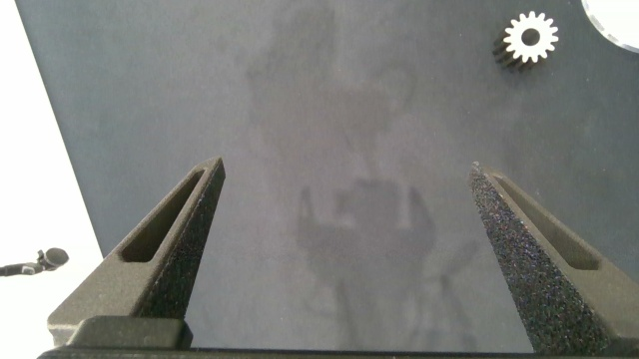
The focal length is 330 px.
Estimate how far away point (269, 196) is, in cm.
32.6
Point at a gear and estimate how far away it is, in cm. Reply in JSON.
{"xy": [526, 39], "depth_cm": 27.8}
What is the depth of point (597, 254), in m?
0.080
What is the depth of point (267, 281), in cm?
32.8
